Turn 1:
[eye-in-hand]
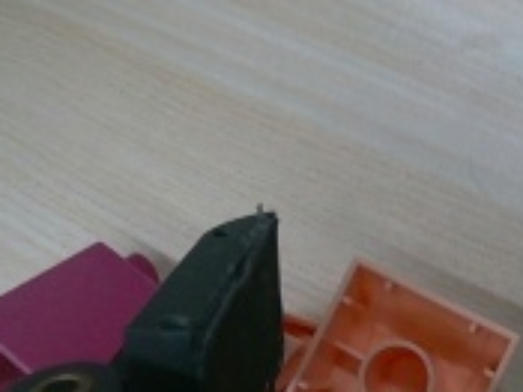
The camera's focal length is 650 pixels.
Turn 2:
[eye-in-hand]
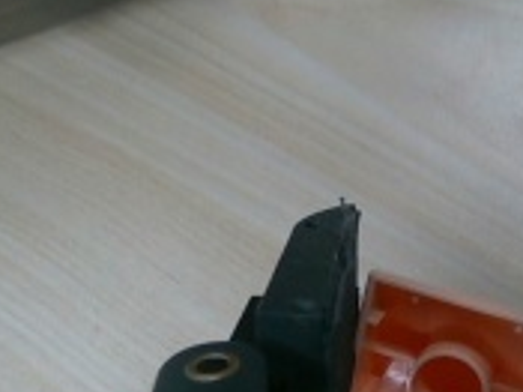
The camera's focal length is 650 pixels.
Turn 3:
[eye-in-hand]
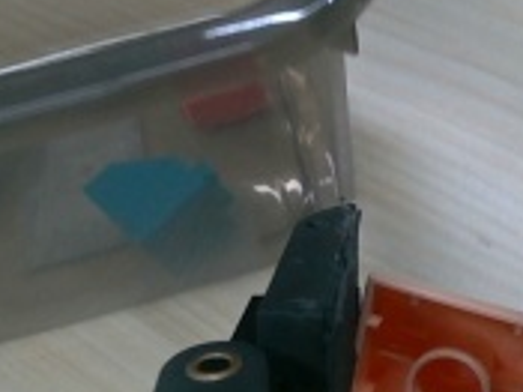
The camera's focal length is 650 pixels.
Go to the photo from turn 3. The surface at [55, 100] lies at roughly 12.1 cm from the camera.
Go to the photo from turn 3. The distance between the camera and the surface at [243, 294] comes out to 23.7 cm.
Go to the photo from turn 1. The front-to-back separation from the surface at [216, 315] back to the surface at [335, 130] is 7.5 cm.
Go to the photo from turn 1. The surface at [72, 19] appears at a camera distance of 18.4 cm.
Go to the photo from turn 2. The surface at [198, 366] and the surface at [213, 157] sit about 10.7 cm from each other.
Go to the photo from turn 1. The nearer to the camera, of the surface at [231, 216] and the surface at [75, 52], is the surface at [231, 216].
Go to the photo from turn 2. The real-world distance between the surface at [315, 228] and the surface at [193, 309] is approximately 7.7 cm.
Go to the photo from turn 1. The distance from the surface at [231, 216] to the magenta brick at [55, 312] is 4.1 cm.
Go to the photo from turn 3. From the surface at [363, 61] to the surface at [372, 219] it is 7.6 cm.
